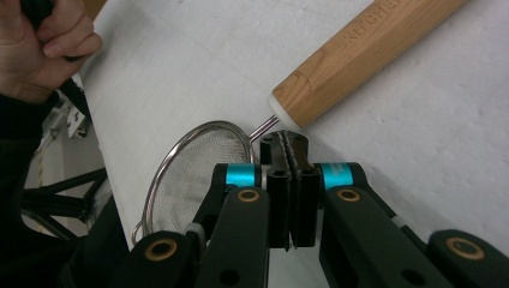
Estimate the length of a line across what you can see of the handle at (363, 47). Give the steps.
True size ≈ 2.1 cm
Opposite edges: (346, 25), (380, 68)
Size in pixels = √((380 − 346)² + (68 − 25)²) = 55 px
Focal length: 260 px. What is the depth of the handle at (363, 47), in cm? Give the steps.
Distance = focal length × true size ÷ size in pixels = 260 × 2.1 ÷ 55 = 9.9 cm
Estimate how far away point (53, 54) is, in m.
0.251
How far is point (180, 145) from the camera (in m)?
0.150
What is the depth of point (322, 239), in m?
0.073
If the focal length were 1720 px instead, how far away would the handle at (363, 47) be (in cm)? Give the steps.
Distance = focal length × true size ÷ size in pixels = 1720 × 2.1 ÷ 55 = 65.7 cm
